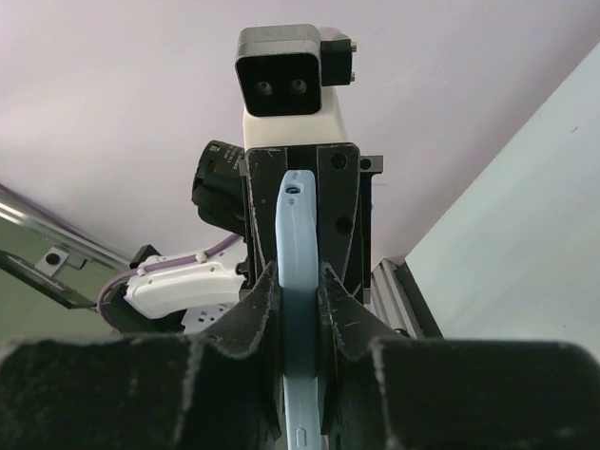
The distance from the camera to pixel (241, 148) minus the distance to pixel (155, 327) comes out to -11.5 cm.
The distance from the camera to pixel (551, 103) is 58.2 cm.
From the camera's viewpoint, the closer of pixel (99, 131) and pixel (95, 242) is pixel (99, 131).
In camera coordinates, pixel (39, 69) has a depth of 62.4 cm.
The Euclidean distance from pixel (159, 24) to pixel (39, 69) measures 22.3 cm.
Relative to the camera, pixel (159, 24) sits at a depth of 59.4 cm.
